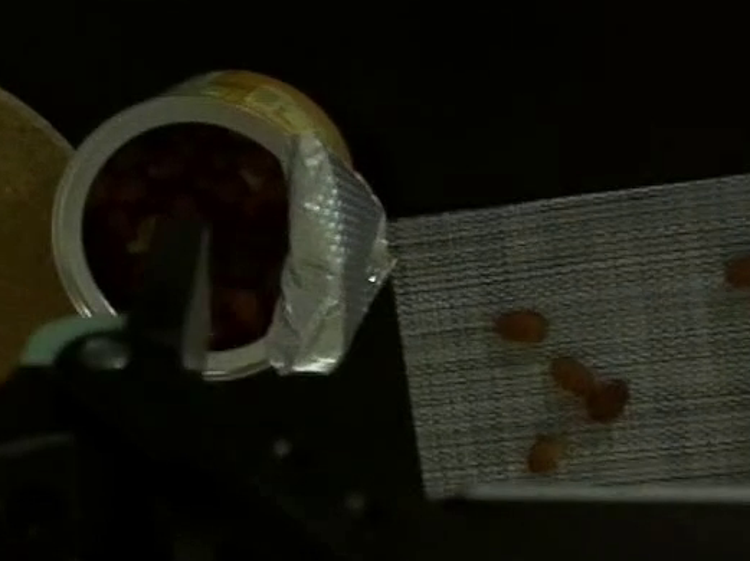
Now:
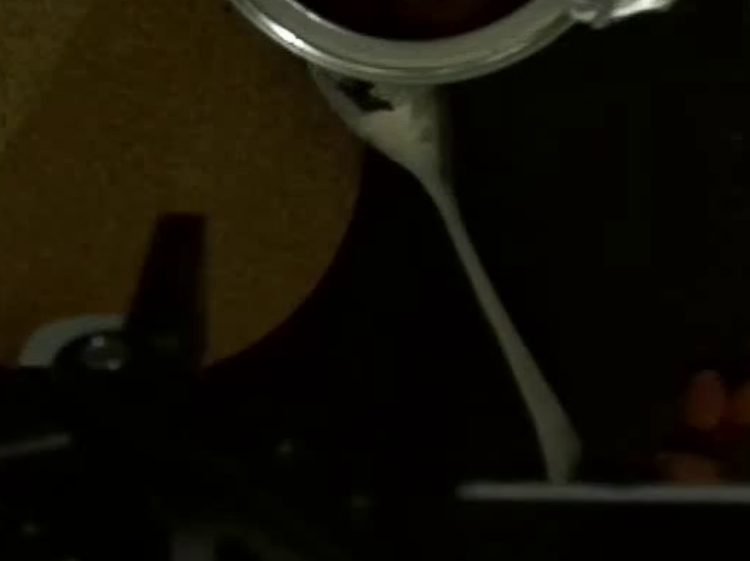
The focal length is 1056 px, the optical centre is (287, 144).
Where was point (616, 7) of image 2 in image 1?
[295, 365]
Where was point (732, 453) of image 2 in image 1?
out of view
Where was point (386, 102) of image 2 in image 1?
hidden
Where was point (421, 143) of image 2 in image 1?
hidden
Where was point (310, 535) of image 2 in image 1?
on the gripper
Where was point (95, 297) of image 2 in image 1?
out of view
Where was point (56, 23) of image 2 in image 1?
out of view
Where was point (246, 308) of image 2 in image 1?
hidden
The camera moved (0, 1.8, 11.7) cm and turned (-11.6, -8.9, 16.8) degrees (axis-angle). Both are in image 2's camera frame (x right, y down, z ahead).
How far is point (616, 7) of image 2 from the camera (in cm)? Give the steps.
Same point in image 1: (295, 365)
Lens distortion: small
Without the rotation = (295, 365) rotated by (11.6, 8.9, -16.8) degrees = (490, 117)
Disparity in x = 490 - 616 = -126 px
Pixels from centre = 490 - 287 = 203 px
Depth = (focal length × move right - pixels from centre × move ahead) / disparity = (1056 × 0 - 203 × 11.7) / (-126) = (0 - 2375.1) / (-126) = -2375.1 / (-126) = 18.8 cm
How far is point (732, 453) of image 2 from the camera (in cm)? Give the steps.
Same point in image 1: out of view, so can't triangulate
Estimated depth ≈ 31.2 cm
